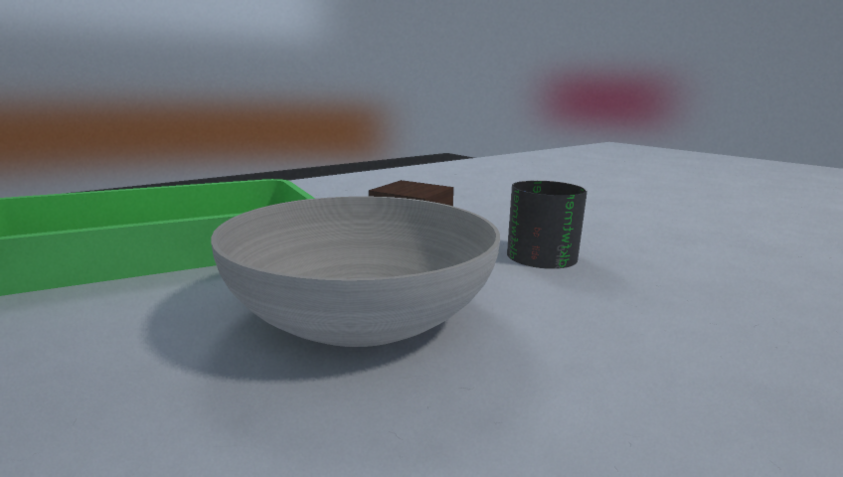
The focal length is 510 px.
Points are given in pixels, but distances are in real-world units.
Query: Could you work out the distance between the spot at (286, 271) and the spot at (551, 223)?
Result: 18 centimeters.
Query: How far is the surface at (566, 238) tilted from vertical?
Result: 1°.
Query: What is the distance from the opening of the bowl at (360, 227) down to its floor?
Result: 5 centimeters.
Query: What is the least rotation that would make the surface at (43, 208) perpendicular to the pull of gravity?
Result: 90°.
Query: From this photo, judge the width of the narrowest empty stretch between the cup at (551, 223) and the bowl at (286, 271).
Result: 6 centimeters.
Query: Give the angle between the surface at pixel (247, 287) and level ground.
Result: 78°.
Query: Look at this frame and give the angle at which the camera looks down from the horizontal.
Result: 18°.
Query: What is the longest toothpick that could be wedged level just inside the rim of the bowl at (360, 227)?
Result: 14 centimeters.
